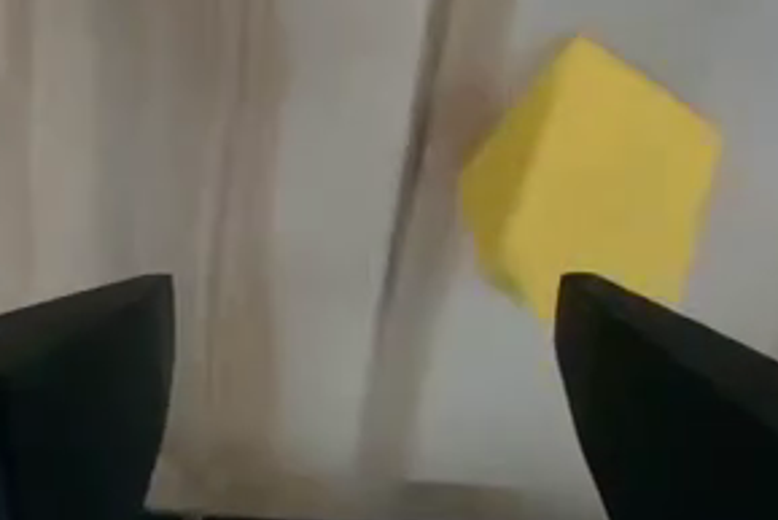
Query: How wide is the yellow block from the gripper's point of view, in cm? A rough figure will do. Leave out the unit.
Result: 4
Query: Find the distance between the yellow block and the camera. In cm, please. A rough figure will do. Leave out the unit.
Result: 13
